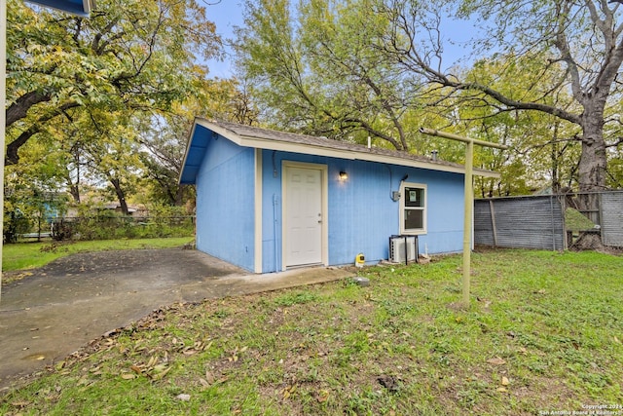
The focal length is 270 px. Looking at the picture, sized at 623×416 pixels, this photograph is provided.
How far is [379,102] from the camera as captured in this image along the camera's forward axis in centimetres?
977

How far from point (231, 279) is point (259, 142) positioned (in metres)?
2.28

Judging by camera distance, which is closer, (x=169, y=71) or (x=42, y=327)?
(x=42, y=327)

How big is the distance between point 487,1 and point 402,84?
275 centimetres

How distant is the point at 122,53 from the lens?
6.49m

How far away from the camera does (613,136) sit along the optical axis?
11.9 meters

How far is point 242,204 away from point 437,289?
3665mm

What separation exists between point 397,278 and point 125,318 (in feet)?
13.2

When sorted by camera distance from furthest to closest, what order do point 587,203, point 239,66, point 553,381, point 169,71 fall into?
point 239,66
point 587,203
point 169,71
point 553,381

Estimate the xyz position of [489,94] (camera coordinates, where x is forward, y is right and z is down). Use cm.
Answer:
(834, 543, -345)

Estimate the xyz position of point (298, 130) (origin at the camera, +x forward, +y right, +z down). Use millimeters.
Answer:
(12797, -616, -3652)

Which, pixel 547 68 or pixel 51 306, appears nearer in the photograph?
pixel 51 306

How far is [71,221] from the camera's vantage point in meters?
11.4

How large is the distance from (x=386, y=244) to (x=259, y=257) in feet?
10.3

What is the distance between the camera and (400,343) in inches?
98.3

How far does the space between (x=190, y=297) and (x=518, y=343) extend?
12.2 ft

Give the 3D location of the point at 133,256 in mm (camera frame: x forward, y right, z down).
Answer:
(7199, -4686, 1284)

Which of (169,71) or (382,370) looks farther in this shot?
(169,71)

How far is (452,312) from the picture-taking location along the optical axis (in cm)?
319

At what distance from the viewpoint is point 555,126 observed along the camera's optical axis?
13.3 meters

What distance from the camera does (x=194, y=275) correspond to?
16.2ft

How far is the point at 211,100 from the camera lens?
33.2 feet

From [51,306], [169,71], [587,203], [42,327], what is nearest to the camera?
[42,327]
